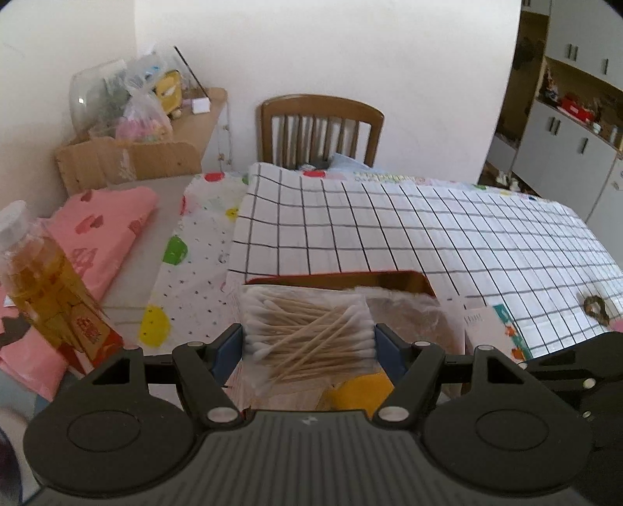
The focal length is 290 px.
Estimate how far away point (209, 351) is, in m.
0.102
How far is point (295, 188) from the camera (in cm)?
48.1
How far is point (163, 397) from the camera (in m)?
0.221
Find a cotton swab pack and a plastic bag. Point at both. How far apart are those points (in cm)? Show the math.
Cotton swab pack: pixel (303, 336), depth ≈ 13.6 cm
Plastic bag: pixel (143, 122), depth ≈ 50.1 cm
Difference in the image plane ≈ 48.2 cm
Depth difference = 50.1 - 13.6 = 36.5 cm
Distance = √(difference in the image plane² + depth difference²) = √(48.2² + 36.5²) = 60.5 cm
